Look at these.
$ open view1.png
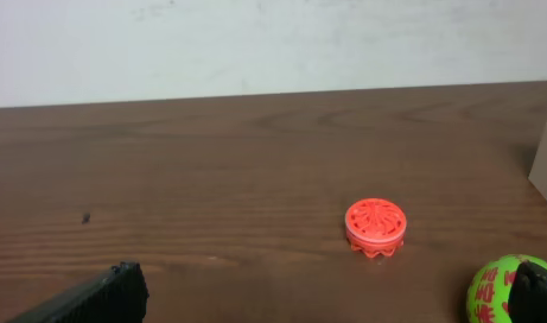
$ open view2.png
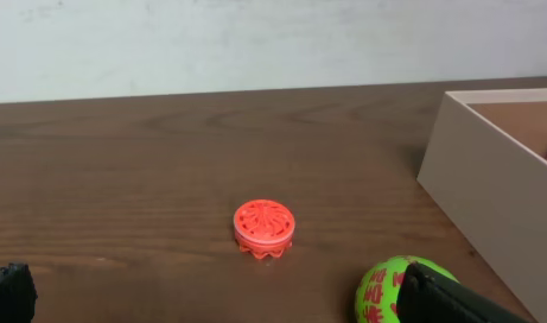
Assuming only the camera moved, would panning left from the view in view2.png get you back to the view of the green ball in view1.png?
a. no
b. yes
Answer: b.
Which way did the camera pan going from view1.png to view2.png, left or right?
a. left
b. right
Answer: b.
